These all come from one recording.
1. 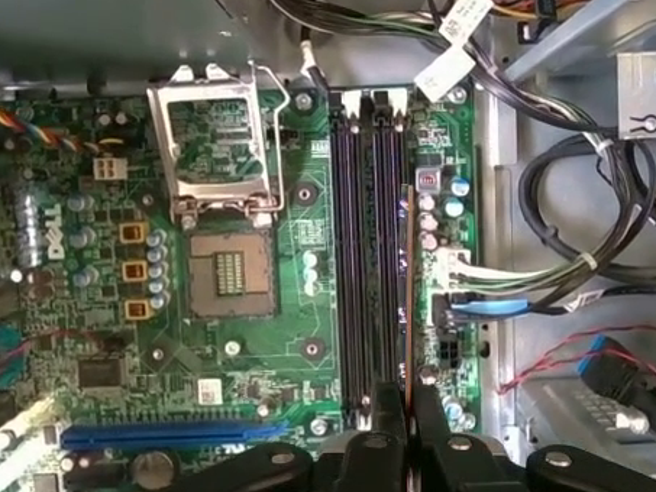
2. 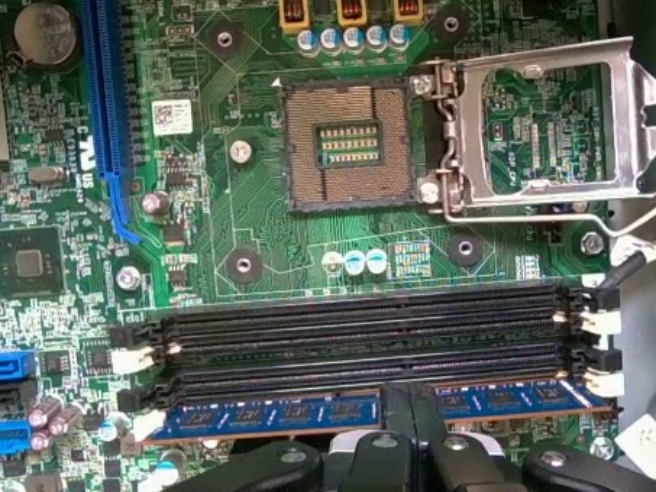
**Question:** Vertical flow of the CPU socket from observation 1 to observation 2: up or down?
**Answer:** up

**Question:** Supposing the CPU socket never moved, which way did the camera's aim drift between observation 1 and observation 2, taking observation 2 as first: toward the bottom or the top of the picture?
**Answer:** the top

